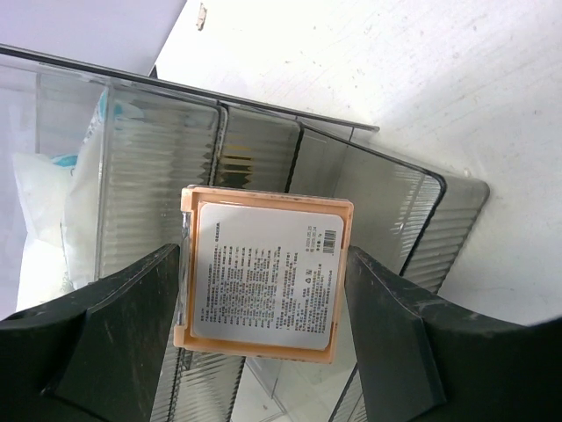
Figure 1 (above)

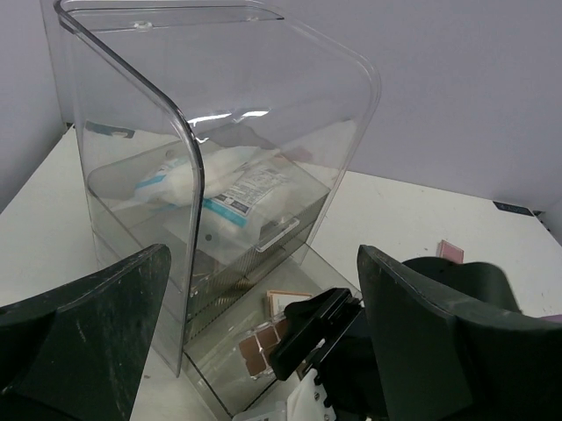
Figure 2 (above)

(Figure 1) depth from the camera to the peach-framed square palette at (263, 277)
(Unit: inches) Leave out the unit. 5.3
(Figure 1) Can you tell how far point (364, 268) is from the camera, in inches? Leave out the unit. 4.6
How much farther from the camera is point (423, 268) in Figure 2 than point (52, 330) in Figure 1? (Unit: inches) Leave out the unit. 5.2
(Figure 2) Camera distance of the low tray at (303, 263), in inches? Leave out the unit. 22.2
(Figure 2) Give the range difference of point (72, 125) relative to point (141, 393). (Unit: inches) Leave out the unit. 11.5
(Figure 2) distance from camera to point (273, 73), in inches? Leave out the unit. 15.6
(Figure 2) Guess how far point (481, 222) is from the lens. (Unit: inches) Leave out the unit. 30.6
